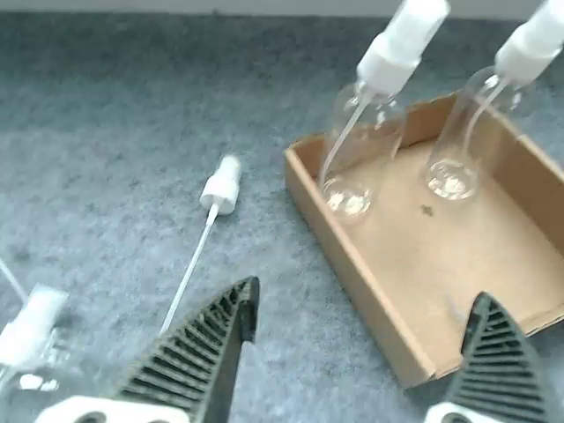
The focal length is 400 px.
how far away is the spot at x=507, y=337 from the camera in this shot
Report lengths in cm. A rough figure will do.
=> ~9 centimetres
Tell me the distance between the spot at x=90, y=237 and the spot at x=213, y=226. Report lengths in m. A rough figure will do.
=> ~0.08 metres
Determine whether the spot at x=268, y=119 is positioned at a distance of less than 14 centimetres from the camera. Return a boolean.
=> False
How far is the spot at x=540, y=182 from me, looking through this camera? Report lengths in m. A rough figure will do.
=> ~0.26 metres
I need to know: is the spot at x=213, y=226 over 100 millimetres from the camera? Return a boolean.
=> True
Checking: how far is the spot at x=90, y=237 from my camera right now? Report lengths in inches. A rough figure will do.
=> ~10 inches
